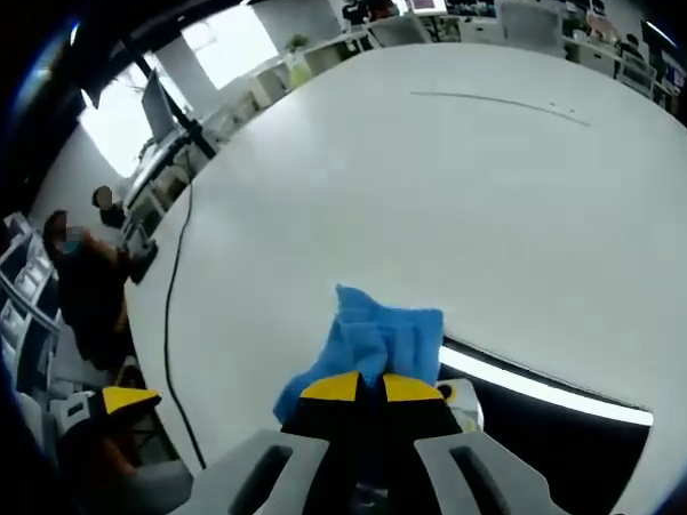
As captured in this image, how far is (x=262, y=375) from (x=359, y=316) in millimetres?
97

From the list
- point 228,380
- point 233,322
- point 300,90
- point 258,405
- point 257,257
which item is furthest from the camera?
point 300,90

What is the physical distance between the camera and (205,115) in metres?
3.235

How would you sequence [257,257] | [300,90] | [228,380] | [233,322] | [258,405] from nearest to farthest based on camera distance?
1. [258,405]
2. [228,380]
3. [233,322]
4. [257,257]
5. [300,90]

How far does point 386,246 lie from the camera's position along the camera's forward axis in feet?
0.582

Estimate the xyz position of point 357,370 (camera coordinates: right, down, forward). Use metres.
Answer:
(0.006, 0.053, 0.105)

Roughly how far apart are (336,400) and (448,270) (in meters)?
0.110

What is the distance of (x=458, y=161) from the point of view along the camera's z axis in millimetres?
198

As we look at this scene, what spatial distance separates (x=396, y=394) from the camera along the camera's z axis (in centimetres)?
8.2

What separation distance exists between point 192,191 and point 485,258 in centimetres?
53.7

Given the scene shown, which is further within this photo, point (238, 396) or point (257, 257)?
point (257, 257)

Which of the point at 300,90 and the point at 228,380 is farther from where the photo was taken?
the point at 300,90

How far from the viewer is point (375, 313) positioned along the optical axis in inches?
4.81

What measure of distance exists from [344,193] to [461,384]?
0.621 feet

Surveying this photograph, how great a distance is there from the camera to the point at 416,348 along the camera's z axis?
0.111 m

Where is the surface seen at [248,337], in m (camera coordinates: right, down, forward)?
(-0.079, 0.065, 0.180)

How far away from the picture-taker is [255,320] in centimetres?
18.7

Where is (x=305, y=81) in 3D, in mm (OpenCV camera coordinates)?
(-586, -2556, 2790)

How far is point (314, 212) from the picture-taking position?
228 millimetres

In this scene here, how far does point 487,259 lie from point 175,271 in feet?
1.230

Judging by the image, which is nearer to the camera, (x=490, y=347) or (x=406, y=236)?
(x=490, y=347)

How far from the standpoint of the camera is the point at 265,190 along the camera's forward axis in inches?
11.54

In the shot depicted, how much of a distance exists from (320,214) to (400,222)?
0.079m
